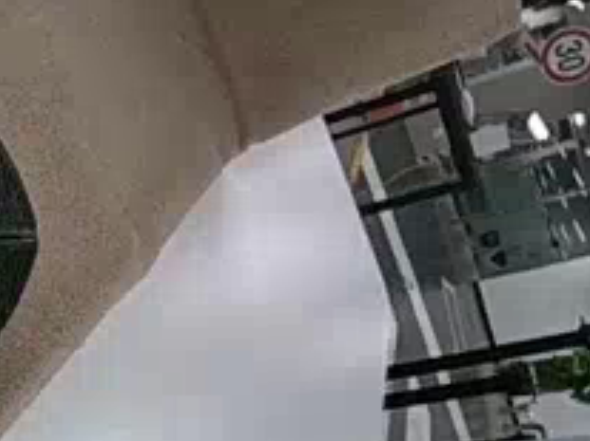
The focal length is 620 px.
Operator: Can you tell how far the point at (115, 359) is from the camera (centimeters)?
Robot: 28.3 centimeters.
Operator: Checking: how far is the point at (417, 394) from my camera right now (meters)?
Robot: 2.382 meters.
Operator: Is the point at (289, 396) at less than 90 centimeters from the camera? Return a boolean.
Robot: True
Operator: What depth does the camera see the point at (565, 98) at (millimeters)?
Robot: 7704 millimeters.
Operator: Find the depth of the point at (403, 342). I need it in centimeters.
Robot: 492.8 centimeters.
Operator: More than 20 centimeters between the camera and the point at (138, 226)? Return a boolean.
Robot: True
